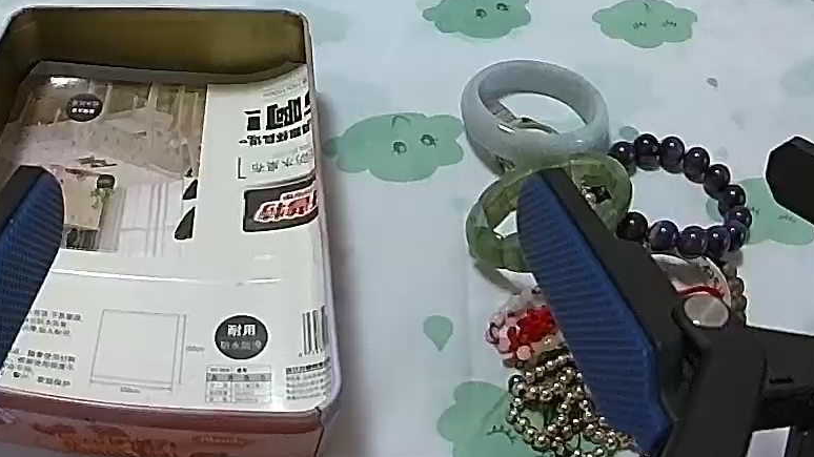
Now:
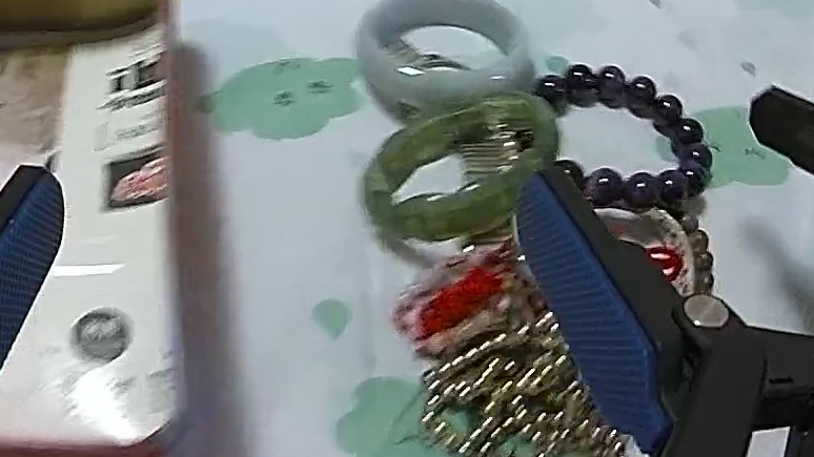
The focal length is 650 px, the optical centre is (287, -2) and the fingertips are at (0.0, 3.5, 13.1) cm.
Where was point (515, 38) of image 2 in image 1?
[595, 108]
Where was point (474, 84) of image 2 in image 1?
[560, 145]
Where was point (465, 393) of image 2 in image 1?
[543, 396]
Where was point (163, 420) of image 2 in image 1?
[315, 403]
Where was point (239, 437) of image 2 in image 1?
[359, 425]
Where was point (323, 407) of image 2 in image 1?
[428, 403]
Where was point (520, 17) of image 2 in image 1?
[599, 90]
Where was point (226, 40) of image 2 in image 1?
[346, 92]
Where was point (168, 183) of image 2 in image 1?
[308, 212]
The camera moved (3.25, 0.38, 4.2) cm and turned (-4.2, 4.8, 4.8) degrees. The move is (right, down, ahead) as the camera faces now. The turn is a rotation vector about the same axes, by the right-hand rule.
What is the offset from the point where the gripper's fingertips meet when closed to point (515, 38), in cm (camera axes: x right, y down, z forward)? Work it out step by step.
Match in image 1: (595, 108)
Lens distortion: too large to triangulate
Estimated depth ≈ 25.7 cm
Right of the camera ≈ 9.4 cm
Down from the camera ≈ 1.6 cm
From the fingertips = (right, down, depth) - fingertips = (9.4, 1.6, 25.7) - (0.0, 3.5, 13.1) = (9.4, -1.9, 12.6) cm
Would the fingertips close on that exact spot? no
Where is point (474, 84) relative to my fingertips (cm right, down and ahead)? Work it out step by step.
Match in image 1: (560, 145)
Lens distortion: too large to triangulate
Estimated depth ≈ 23.6 cm
Right of the camera ≈ 7.0 cm
Down from the camera ≈ 3.2 cm
From the fingertips = (right, down, depth) - fingertips = (7.0, 3.2, 23.6) - (0.0, 3.5, 13.1) = (7.0, -0.3, 10.5) cm
Would the fingertips close on that exact spot? no
